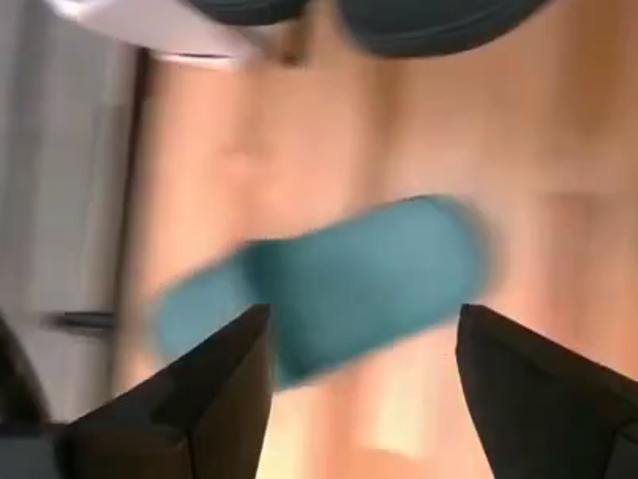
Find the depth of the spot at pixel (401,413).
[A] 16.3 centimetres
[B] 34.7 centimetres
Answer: [B] 34.7 centimetres
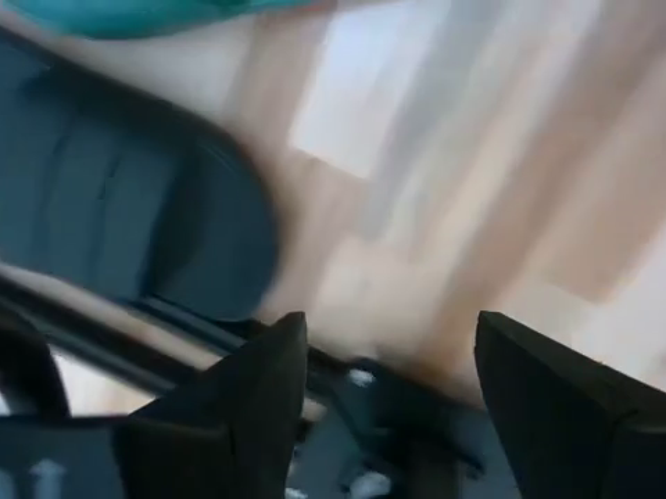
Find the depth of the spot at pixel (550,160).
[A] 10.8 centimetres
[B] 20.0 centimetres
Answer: [B] 20.0 centimetres
